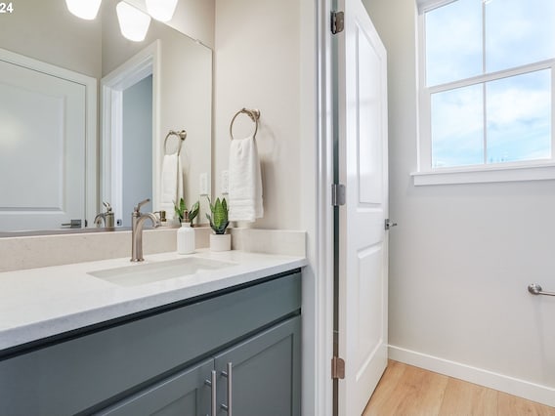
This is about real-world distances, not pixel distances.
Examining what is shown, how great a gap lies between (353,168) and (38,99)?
1.16m

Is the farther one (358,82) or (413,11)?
(413,11)

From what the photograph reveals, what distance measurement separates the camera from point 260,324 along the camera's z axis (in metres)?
0.94

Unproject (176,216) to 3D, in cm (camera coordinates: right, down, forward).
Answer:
(-48, 4, 142)

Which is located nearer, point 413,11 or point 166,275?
point 166,275

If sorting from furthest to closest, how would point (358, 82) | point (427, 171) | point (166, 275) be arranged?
point (427, 171) → point (358, 82) → point (166, 275)

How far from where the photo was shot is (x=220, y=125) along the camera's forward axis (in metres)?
1.51

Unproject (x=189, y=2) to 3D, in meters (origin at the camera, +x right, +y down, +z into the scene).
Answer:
(-0.43, -1.00, 1.45)

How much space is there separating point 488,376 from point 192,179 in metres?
1.91

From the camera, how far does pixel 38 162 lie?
0.98 meters

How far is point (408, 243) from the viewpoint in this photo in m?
1.86

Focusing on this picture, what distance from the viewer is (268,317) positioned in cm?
97

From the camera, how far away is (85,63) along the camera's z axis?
3.60 ft

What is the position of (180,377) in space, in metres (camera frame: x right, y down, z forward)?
(-0.23, 0.40, 0.70)

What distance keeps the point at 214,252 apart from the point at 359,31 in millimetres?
1207

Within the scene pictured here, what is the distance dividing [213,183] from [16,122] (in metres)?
0.79

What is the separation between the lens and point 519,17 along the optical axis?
1577mm

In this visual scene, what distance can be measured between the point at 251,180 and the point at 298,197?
0.21 meters

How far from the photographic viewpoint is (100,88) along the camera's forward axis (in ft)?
3.72

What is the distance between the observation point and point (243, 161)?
4.22ft

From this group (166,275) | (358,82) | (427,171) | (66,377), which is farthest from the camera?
(427,171)

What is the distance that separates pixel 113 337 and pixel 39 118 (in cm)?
82

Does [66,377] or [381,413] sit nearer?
[66,377]
